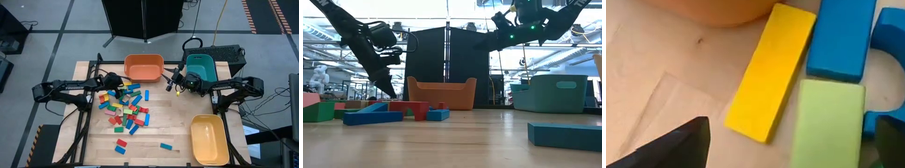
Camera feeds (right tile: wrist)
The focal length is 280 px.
### How wide do my fingers need to spread to hold the blocks seen at [769, 71]? Round it.
About 1 inch.

### What is the true length of the blocks seen at [769, 71], not its size in pixels? Round it.
Roughly 3 inches.

### Looking at this photo, what's the depth of the blocks seen at [769, 71]? Round it.
6 inches from the camera.

